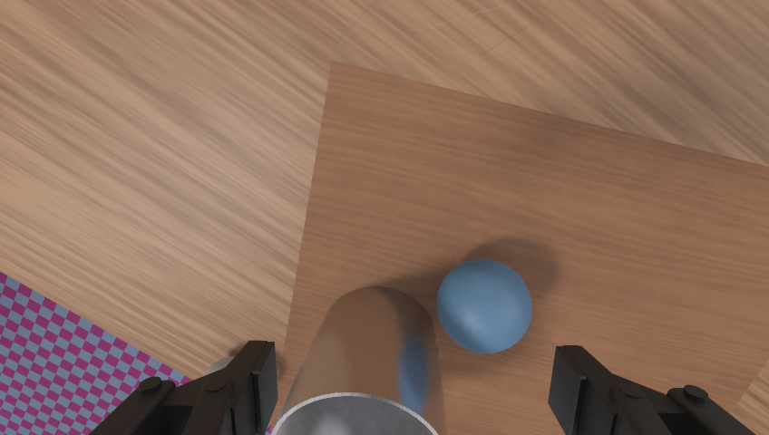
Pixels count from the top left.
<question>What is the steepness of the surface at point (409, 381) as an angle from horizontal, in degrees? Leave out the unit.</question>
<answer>89</answer>
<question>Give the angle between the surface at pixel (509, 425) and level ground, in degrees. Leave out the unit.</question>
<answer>0</answer>
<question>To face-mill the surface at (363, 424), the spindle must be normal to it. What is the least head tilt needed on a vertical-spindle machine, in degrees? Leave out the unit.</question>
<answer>88</answer>
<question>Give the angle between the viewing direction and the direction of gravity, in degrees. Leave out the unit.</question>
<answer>20</answer>
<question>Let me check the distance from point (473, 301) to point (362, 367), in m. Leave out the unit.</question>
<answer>0.070</answer>
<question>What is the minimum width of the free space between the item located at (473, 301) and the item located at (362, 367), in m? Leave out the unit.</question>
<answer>0.012</answer>
